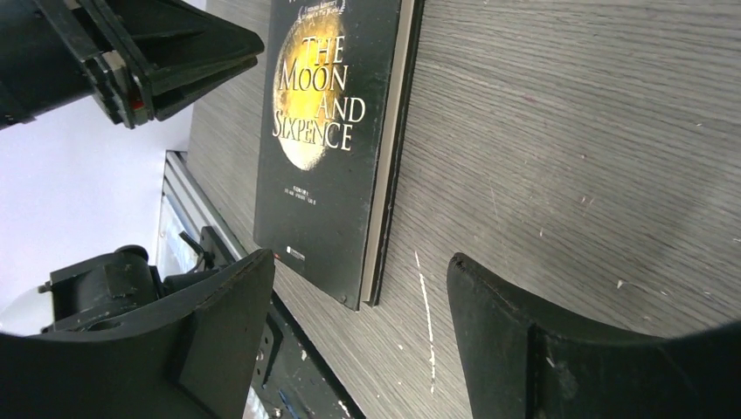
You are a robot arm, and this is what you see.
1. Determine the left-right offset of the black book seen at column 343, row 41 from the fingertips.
Just about 1.0 cm to the left.
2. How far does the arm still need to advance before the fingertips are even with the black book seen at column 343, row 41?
That'd be 14.6 cm.
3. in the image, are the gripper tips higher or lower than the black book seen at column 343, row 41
In the image, the gripper tips appear lower than the black book seen at column 343, row 41.
